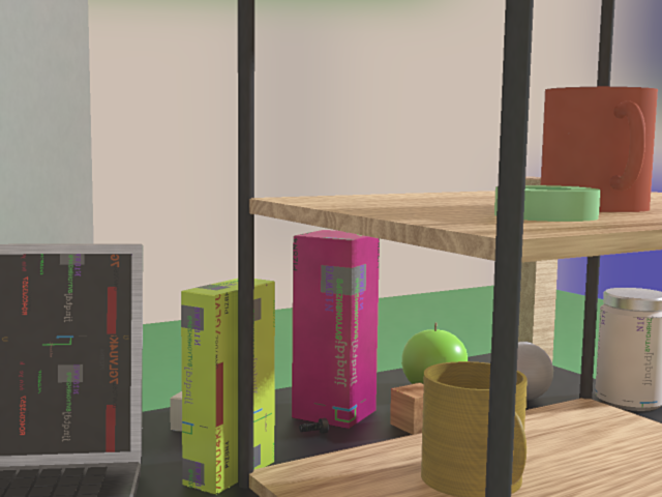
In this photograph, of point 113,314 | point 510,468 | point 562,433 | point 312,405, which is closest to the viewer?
point 510,468

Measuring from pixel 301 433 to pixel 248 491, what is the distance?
14.7 centimetres

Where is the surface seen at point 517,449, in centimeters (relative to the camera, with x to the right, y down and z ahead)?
(14.2, 15.3, 63.5)

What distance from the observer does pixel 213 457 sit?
27.53 inches

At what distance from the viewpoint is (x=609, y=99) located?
59.4 cm

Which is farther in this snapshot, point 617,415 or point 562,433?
point 617,415

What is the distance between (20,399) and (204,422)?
17.0 centimetres

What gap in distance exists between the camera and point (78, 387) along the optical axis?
0.740 metres

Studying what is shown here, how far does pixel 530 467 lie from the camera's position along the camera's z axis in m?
0.740

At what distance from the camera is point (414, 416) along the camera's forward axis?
848 millimetres

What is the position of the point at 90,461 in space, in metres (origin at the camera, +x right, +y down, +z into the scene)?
(-0.212, 0.187, 0.736)

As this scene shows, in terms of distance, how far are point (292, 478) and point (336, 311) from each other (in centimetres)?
20.1

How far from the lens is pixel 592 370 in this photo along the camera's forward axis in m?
0.934

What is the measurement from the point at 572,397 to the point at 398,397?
24.5 cm

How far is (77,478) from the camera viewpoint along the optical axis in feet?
2.296

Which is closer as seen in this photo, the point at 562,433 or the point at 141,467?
the point at 141,467

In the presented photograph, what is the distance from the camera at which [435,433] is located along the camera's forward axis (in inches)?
26.97

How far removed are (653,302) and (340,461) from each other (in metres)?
0.406

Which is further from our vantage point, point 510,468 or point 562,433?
point 562,433

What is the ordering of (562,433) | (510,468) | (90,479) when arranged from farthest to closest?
(562,433) → (90,479) → (510,468)

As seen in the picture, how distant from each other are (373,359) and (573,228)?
44.7 centimetres

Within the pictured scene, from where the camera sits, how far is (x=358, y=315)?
2.838 ft

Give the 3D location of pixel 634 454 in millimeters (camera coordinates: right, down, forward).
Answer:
(282, 190, 776)
